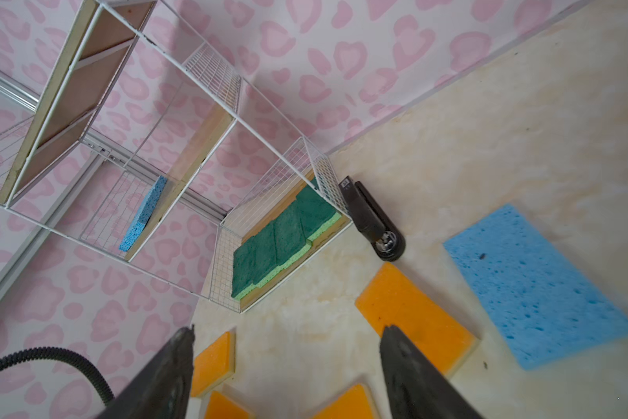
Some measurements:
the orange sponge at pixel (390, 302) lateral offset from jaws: right: 125 millimetres
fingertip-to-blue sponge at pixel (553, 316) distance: 248 millimetres
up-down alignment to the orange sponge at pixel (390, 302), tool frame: down: 157 millimetres
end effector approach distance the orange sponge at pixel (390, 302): 156 millimetres
